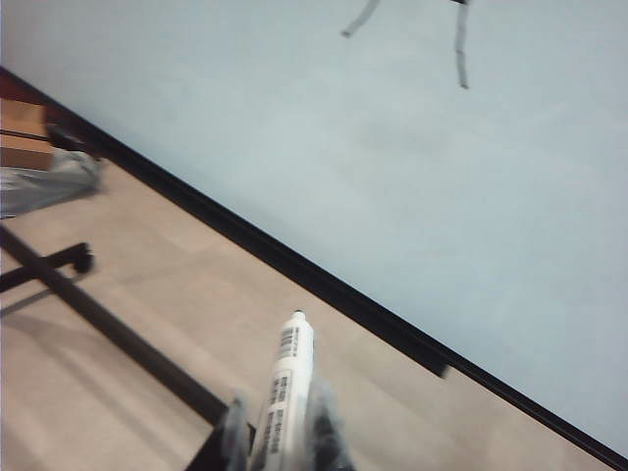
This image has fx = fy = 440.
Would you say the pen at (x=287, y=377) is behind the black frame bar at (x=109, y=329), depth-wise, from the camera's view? no
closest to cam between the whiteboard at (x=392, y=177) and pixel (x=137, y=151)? the whiteboard at (x=392, y=177)
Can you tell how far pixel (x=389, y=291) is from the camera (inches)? around 16.9 in
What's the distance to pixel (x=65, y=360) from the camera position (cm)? around 109.0 cm
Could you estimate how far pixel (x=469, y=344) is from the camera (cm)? around 40.2 cm
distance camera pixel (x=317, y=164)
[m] around 0.424 m
